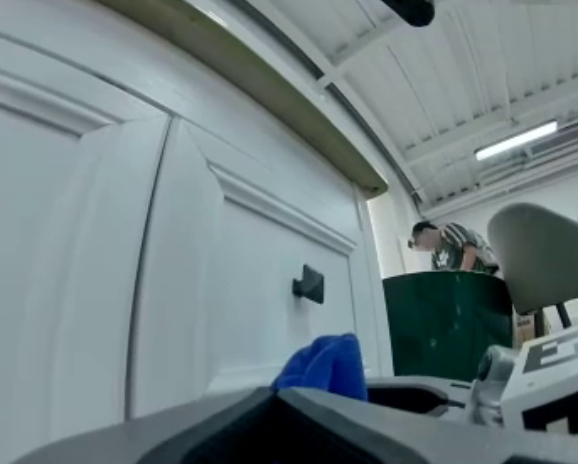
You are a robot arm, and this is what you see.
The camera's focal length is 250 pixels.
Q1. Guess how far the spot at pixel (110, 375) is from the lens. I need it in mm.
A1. 89 millimeters

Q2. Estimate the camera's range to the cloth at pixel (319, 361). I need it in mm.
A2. 143 millimeters

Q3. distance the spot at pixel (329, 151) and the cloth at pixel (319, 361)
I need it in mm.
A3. 293 millimeters

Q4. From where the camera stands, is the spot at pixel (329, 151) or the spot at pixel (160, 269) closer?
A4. The spot at pixel (160, 269)

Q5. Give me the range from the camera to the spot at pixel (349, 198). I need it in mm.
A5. 390 millimeters

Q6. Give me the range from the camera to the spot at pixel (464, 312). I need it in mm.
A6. 652 millimeters

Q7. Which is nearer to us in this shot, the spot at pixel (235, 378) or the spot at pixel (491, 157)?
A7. The spot at pixel (235, 378)

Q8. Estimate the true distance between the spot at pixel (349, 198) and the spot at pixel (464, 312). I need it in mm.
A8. 576 millimeters

